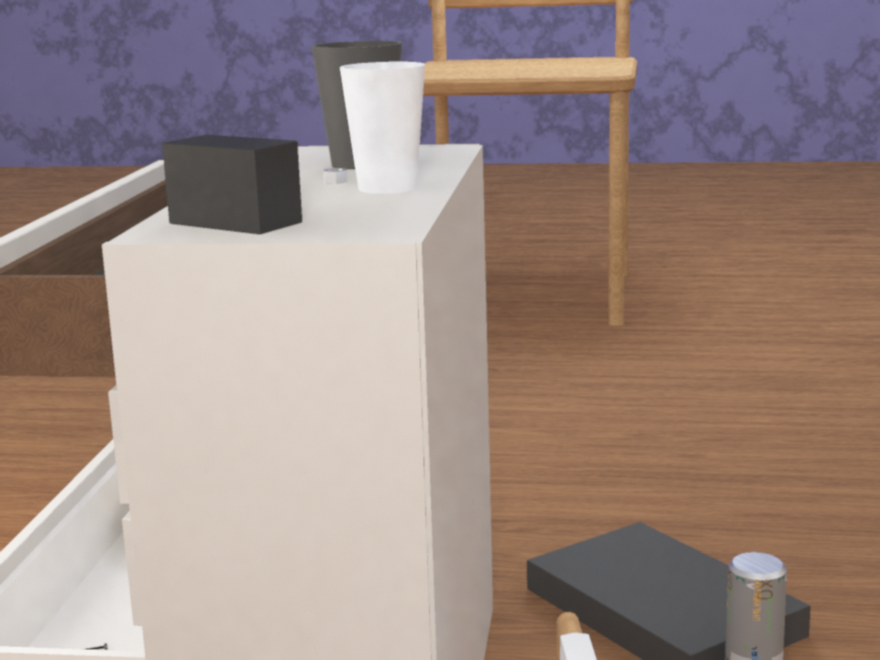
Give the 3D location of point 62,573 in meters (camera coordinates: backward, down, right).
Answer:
(-1.247, 0.228, -0.354)

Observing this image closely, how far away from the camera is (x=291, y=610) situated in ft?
3.179

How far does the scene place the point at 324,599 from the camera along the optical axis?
37.92 inches

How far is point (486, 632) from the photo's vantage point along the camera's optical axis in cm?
136.6

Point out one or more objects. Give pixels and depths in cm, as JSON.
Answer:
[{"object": "nut", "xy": [335, 175], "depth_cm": 111.3}]

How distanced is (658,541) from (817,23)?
2975 millimetres

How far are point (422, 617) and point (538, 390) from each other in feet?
3.930

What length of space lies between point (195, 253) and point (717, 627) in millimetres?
697

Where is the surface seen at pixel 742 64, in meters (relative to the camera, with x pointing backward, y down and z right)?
(-4.150, -0.829, 0.946)

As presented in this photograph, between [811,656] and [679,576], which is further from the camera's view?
[679,576]

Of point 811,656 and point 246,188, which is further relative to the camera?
point 811,656

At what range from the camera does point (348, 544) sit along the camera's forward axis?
3.111ft

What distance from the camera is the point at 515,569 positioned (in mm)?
1531

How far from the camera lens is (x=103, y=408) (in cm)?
212.3

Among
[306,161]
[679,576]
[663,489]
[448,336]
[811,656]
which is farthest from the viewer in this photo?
[663,489]

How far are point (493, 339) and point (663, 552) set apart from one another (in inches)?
38.67

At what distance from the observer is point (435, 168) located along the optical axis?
46.37 inches

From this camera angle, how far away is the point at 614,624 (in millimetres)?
1358
